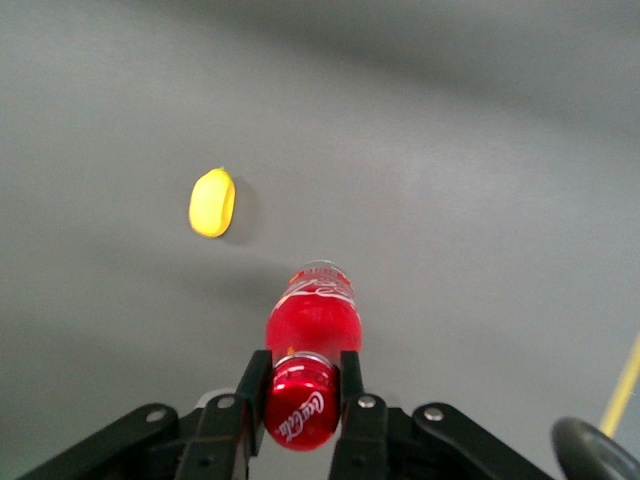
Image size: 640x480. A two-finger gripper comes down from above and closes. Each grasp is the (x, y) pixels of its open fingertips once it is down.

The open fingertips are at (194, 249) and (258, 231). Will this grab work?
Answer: No

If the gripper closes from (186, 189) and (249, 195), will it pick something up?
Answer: Yes

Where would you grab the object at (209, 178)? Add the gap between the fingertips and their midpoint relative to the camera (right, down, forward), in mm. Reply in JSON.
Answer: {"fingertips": [[188, 198], [243, 214]], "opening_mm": 75, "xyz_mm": [-140, -44, 499]}

